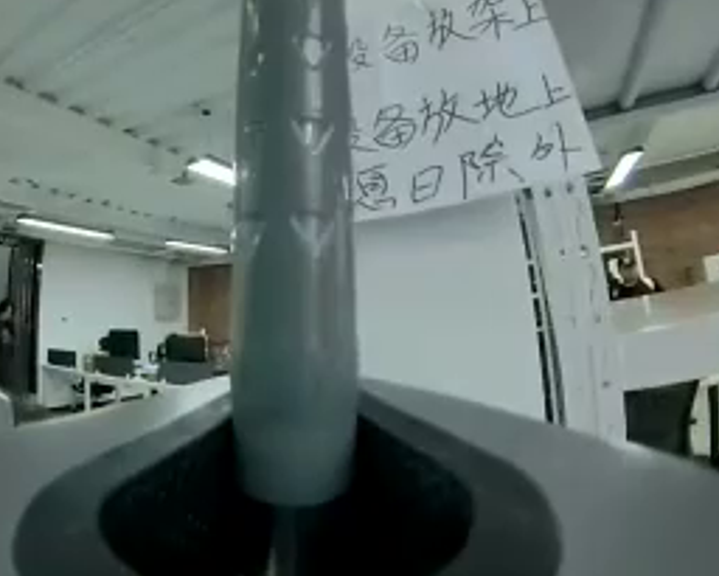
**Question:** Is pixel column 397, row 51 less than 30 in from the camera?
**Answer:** yes

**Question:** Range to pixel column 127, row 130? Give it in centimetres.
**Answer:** 272.2 cm

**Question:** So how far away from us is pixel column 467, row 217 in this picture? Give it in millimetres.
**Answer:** 328 mm

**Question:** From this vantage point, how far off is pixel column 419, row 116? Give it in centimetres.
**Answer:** 32.7 cm

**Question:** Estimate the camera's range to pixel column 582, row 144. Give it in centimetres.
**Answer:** 27.1 cm

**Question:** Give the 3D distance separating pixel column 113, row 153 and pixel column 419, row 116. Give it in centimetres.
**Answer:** 304.8 cm

